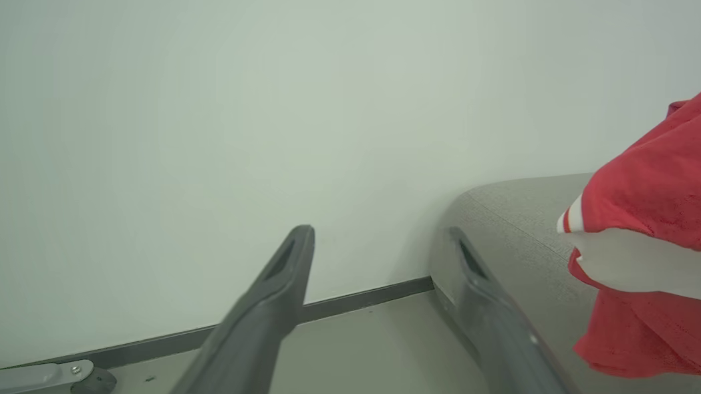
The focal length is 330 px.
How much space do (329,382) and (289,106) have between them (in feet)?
1.628

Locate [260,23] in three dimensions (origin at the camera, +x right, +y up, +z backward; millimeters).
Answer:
(-124, 243, -479)

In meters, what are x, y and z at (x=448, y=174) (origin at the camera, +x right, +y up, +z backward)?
(0.215, 0.049, -0.698)

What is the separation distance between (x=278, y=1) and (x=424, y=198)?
1.452ft

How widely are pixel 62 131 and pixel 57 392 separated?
0.454m

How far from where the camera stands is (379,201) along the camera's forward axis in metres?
0.666

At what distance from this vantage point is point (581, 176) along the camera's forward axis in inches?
28.35

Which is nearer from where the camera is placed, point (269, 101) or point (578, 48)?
point (269, 101)

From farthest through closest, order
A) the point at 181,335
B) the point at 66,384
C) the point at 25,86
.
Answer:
the point at 181,335, the point at 66,384, the point at 25,86

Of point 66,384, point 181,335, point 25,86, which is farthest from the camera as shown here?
point 181,335

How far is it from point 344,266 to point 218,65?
43.7cm

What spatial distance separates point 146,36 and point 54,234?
31.8 cm

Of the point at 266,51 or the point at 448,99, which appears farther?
the point at 448,99

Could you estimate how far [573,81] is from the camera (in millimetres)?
702

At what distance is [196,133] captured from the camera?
0.505 m

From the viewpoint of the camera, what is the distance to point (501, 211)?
0.558 metres

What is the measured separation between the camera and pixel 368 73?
557mm

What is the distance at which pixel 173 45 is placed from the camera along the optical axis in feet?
1.495

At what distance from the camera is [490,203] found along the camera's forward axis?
1.929 ft

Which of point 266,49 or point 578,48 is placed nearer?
point 266,49

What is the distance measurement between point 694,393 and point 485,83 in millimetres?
567

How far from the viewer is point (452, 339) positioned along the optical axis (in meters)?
0.675

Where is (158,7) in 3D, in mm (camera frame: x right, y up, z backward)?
(-242, 239, -434)
